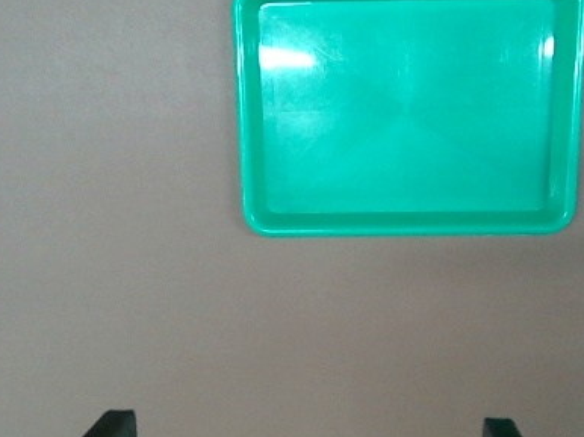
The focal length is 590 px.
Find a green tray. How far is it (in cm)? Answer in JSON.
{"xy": [410, 102], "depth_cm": 59.5}
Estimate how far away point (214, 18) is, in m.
0.583
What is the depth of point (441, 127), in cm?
60.0
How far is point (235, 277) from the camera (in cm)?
64.1
